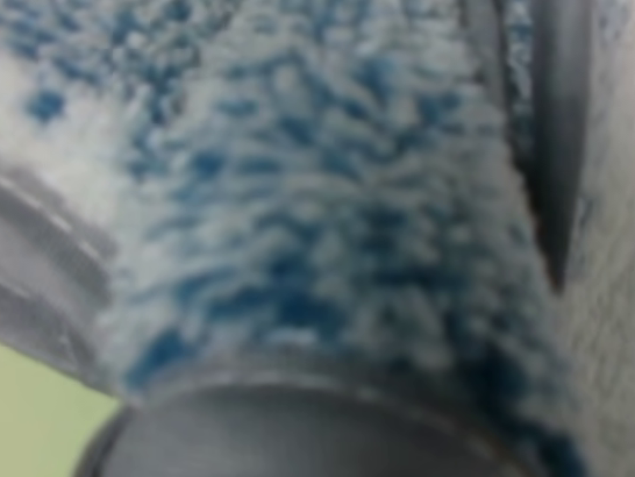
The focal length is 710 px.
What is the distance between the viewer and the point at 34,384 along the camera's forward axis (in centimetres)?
21.5

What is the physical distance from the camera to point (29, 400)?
0.216 metres

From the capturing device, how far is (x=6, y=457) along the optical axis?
21.8cm

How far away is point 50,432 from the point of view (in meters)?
0.217

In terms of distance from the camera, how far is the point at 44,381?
21.5 centimetres
